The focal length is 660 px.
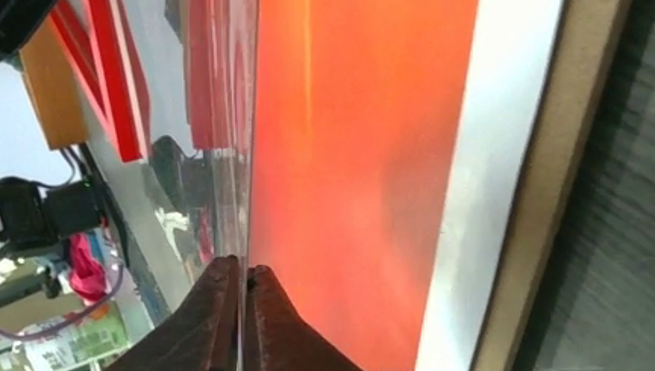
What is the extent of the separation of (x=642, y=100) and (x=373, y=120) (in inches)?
2.59

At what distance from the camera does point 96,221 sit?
2.545 ft

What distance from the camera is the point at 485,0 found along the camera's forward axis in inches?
4.25

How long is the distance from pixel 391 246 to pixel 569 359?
50 mm

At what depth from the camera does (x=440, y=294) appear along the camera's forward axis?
0.15 meters

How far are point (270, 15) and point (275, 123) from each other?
3.4cm

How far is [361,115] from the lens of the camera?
156 millimetres

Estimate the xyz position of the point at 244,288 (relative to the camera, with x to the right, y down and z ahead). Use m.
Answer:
(-0.016, 0.020, 0.126)

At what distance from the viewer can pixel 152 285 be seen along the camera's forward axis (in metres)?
0.65

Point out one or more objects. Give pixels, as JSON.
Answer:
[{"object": "clear pane", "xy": [209, 53]}]

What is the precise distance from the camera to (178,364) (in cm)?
8.5

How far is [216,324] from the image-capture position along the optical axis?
102 mm

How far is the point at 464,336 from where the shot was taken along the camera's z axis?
144 millimetres

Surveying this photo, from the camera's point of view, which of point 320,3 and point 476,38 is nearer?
point 476,38

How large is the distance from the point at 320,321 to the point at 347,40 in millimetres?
107

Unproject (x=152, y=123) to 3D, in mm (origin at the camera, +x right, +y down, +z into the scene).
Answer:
(-103, -36, 377)

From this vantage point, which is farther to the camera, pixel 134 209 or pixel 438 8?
pixel 134 209

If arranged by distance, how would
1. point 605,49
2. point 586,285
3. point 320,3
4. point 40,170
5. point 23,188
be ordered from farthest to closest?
point 40,170
point 23,188
point 320,3
point 586,285
point 605,49
